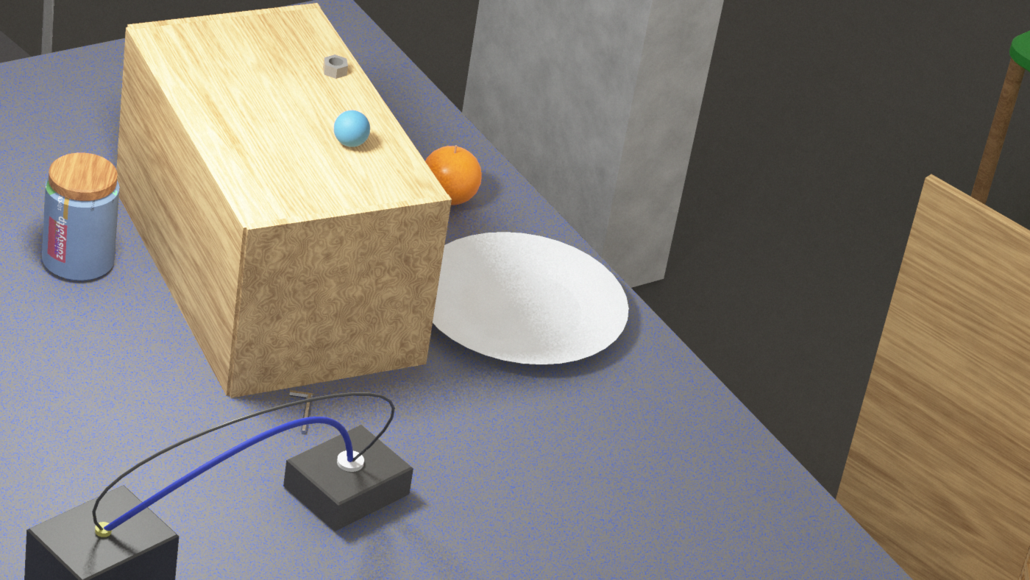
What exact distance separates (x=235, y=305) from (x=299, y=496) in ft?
0.707

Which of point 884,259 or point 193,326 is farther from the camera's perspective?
point 884,259

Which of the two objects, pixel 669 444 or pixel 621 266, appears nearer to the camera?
pixel 669 444

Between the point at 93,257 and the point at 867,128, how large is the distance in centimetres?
240.7

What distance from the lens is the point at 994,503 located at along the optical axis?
154.22 inches

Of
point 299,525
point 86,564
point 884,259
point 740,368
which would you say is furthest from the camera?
point 884,259

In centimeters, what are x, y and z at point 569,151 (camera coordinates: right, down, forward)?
(9.1, -22.9, 464.4)

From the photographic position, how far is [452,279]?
3.230 m

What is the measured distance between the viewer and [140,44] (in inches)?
123.30

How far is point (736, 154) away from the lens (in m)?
5.101

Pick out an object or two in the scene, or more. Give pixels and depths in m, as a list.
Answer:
- plate (527, 299): 3.228 m
- nut (335, 66): 3.127 m

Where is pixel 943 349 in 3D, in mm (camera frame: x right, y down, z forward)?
(593, 82, 3870)

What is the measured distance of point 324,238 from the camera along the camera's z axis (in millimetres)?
2936

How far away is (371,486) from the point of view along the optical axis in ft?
9.443

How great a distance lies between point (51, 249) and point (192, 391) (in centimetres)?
25.2

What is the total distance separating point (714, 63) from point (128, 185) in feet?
7.476

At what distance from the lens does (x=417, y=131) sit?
347.7 centimetres

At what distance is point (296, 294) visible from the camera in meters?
2.968
